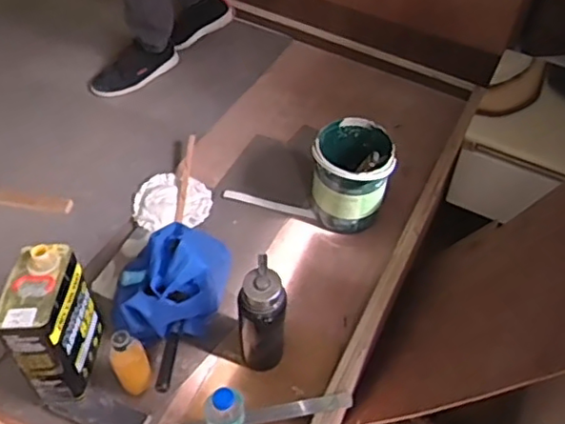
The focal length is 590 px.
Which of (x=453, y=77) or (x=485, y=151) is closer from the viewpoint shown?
(x=485, y=151)

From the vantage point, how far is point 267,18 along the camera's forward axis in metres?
1.628

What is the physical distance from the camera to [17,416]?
1114mm

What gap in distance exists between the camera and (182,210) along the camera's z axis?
134.5cm

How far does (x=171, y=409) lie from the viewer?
1142mm

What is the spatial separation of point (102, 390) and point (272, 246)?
0.445 meters

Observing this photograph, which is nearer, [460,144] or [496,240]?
[496,240]

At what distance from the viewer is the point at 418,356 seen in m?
1.135

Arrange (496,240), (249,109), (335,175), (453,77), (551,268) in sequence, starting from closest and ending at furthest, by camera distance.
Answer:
1. (551,268)
2. (496,240)
3. (335,175)
4. (453,77)
5. (249,109)

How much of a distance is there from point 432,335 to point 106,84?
3.913 feet

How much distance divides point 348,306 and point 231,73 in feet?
2.703

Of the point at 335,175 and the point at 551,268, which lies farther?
the point at 335,175

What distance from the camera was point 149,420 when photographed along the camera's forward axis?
1123 mm

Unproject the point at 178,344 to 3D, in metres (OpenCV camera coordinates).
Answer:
(-0.190, 0.245, 1.153)

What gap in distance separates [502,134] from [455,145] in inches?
4.64

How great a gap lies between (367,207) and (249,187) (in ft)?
0.926

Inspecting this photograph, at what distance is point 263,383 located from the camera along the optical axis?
3.843 feet

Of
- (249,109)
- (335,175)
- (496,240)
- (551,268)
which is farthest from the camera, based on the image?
(249,109)

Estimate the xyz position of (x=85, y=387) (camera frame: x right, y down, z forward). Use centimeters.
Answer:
(-34.6, 30.9, 111.7)

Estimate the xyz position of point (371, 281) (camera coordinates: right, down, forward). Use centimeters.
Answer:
(19.6, 14.9, 127.8)

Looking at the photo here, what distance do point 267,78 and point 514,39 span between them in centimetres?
70.0

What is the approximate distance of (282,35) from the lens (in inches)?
64.49

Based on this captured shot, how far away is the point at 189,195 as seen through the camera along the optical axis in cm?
135.2
